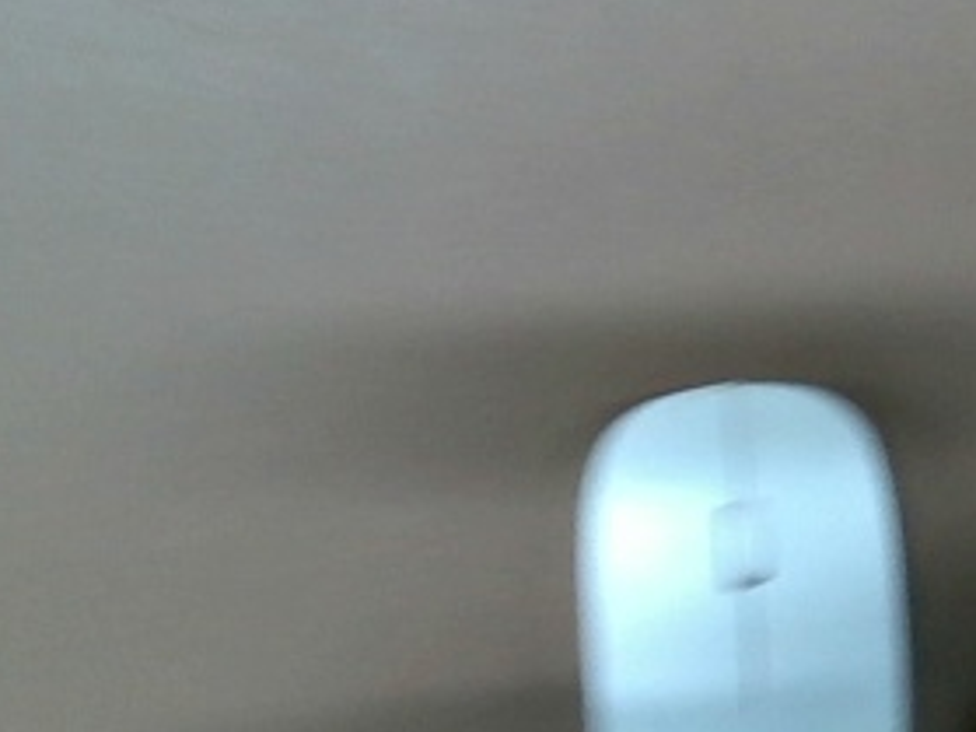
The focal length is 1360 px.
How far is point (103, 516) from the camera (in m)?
0.259
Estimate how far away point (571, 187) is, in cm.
25.4
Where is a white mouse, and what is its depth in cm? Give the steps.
Position in the image: (739, 513)
Edges: (582, 664), (907, 648)
Span in the image = √((907 - 582)² + (664 - 648)²) = 325 px
Physical span ≈ 6.3 cm
Depth = focal length × physical span / span in the image = 1360 × 6.3 / 325 = 26.4 cm
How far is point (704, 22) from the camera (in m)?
0.250
